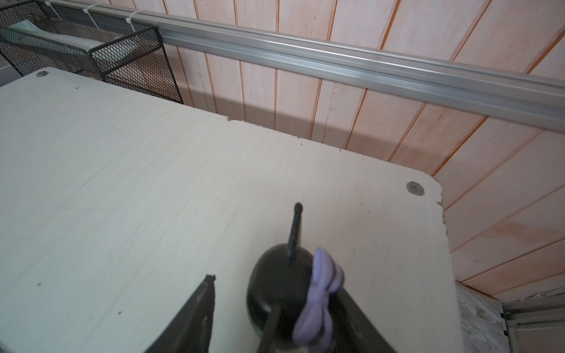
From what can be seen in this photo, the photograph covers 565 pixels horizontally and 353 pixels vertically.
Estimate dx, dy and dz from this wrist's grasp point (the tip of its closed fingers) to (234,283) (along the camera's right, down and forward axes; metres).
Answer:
(-0.022, 0.010, 0.022)

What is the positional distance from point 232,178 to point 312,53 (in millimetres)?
188

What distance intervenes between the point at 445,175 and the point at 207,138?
361 mm

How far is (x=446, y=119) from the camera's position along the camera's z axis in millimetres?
263

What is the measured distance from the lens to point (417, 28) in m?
0.220

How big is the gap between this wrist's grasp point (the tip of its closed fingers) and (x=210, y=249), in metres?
0.053

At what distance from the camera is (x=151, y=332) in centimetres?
10.5

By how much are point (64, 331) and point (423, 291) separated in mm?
198

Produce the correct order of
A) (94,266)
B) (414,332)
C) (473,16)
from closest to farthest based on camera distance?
(414,332) < (94,266) < (473,16)

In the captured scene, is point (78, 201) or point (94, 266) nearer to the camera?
point (94, 266)

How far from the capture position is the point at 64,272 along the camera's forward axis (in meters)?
0.122

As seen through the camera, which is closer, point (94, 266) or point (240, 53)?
point (94, 266)

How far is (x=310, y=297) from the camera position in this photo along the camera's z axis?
7.4 cm

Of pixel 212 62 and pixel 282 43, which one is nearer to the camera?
pixel 282 43

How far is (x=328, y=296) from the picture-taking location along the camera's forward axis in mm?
77

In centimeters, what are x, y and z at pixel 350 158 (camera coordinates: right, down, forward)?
(7.1, -1.3, 17.5)

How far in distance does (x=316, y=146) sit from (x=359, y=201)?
6.2cm

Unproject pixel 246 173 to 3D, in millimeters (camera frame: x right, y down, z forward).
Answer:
(-21, -1, 166)

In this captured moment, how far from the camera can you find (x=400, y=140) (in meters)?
0.309

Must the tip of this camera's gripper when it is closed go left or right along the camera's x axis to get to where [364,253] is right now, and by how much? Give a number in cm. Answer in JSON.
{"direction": "right", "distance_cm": 5.9}

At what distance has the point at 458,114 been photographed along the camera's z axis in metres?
0.253

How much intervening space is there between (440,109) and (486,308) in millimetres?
416

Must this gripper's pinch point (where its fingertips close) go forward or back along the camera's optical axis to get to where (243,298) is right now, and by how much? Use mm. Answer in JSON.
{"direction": "forward", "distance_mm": 18}

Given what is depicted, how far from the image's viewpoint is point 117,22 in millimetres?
336

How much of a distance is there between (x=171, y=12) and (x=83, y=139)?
0.877 ft

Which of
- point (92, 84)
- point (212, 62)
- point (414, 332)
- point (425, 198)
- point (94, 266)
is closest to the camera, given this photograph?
point (414, 332)

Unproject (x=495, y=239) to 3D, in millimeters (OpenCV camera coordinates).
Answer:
(383, 103, 337)
